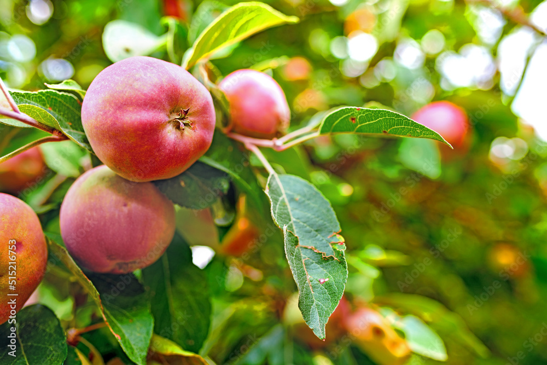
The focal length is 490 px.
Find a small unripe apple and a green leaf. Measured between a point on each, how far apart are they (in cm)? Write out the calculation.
Small unripe apple: at (148, 119), depth ≈ 21.7 cm
Green leaf: at (310, 245), depth ≈ 24.3 cm
Gap in the image plane ≈ 9.4 cm
Depth gap = 24.3 - 21.7 = 2.6 cm
Straight-line distance = sqrt(gap in the image plane^2 + depth gap^2) = sqrt(9.4^2 + 2.6^2) = 9.8 cm
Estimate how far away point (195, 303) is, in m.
0.304
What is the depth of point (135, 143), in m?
0.219
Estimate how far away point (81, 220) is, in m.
0.251
